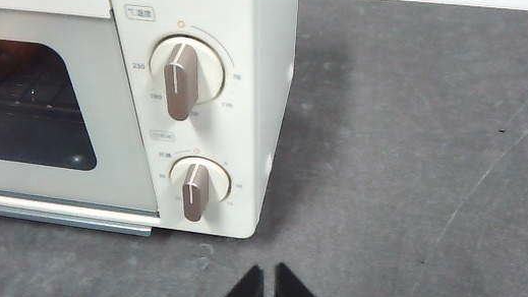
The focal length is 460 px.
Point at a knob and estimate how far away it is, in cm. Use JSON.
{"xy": [189, 70], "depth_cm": 20.7}
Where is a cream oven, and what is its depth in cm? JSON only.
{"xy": [114, 68], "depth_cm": 23.0}
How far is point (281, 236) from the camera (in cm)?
34.4
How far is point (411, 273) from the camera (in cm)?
32.2
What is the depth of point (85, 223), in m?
0.32
